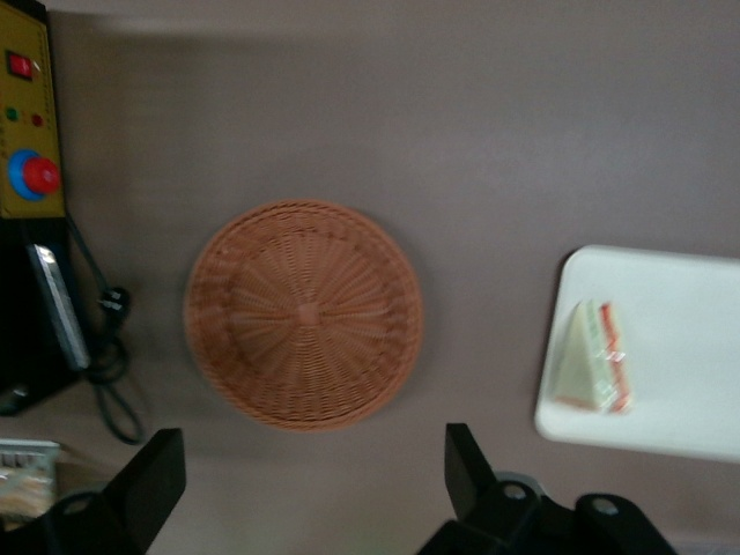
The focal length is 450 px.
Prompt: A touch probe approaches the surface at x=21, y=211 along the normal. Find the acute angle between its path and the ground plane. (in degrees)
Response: 2

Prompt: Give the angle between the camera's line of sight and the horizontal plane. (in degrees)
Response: 80

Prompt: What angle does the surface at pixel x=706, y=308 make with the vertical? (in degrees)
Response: 90

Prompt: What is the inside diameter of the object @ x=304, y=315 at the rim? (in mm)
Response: 275

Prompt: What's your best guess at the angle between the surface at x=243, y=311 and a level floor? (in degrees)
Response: 1

